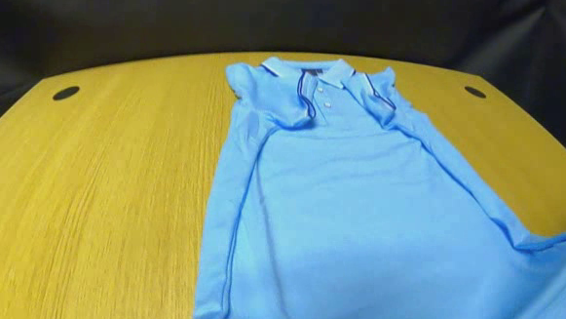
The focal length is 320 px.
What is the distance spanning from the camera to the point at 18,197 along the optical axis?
0.251 metres

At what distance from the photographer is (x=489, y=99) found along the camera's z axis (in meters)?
0.565

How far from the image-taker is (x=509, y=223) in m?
0.250

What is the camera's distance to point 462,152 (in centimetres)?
36.8

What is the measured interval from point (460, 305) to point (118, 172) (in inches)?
13.60

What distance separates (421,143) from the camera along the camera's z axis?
0.359 meters

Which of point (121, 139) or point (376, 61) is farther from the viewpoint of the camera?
point (376, 61)

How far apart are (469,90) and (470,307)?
0.565 m

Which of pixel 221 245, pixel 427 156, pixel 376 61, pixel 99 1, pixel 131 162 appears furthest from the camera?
pixel 376 61

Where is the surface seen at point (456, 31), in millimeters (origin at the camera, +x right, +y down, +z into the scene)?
(392, -356, 585)

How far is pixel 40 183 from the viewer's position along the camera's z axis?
0.889ft

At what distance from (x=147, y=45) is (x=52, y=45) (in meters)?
0.219

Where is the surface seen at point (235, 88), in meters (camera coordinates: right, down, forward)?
(-0.069, -0.120, 0.443)

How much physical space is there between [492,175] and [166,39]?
0.615m

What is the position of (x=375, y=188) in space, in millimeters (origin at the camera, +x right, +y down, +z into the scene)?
(89, 30, 290)

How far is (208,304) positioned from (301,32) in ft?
1.911

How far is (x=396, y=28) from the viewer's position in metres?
0.590

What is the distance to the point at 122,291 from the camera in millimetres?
185

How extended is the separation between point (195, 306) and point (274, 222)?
0.330ft

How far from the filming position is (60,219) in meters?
0.235

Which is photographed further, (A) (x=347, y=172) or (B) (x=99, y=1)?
(B) (x=99, y=1)

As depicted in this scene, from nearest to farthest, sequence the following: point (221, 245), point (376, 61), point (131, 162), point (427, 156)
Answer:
point (221, 245) → point (131, 162) → point (427, 156) → point (376, 61)

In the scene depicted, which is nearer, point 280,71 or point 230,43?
point 280,71
